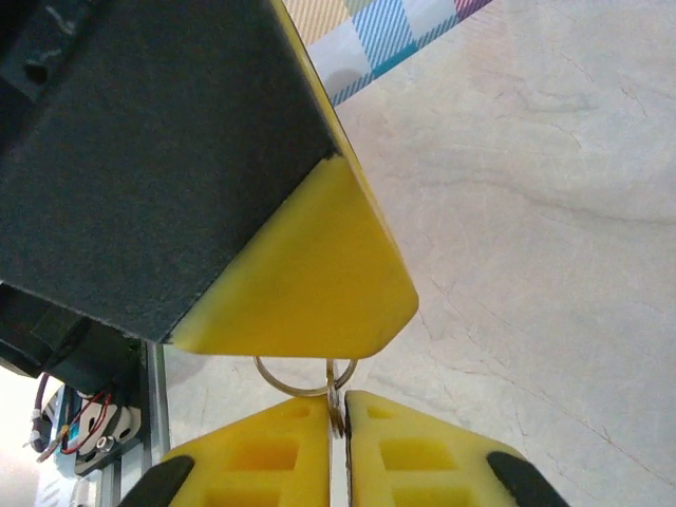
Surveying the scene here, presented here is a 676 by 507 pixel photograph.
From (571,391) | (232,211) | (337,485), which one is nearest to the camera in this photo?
(232,211)

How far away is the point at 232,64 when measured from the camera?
0.046 meters

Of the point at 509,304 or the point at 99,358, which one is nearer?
the point at 509,304

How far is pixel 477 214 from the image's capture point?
1.136 feet

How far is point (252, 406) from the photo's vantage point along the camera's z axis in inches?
12.59

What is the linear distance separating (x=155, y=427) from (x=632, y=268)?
0.376 metres

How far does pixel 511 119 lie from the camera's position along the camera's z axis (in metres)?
0.410

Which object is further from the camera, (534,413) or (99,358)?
(99,358)

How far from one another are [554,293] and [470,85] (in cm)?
31.5

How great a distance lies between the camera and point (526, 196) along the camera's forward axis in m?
0.335

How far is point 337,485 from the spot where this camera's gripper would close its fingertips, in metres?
0.190

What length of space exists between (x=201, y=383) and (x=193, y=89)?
35.5cm

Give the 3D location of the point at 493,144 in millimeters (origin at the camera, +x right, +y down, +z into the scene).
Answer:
(155, -107, 398)

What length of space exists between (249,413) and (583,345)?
0.233 m

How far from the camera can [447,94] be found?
1.631ft

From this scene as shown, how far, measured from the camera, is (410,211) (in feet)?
1.268

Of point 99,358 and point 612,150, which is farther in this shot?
point 99,358

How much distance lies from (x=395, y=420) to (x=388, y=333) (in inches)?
0.65

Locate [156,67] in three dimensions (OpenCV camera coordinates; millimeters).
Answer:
(-19, -21, 45)

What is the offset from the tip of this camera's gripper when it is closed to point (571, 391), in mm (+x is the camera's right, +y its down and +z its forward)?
(131, 41, 135)

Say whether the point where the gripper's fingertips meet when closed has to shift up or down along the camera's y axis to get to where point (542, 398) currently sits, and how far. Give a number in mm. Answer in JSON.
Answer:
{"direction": "down", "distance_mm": 46}

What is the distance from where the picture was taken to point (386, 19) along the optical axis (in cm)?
65.1

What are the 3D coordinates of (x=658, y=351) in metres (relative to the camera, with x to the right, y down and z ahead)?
(0.176, 0.052, 0.222)

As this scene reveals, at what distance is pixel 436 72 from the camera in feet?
1.791

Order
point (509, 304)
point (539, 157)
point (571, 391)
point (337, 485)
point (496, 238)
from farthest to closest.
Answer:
point (539, 157) > point (496, 238) > point (509, 304) > point (337, 485) > point (571, 391)

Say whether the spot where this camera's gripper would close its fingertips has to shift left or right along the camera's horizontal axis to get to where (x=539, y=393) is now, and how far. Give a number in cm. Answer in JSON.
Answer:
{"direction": "right", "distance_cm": 11.6}

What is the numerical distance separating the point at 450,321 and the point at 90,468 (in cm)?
31.5
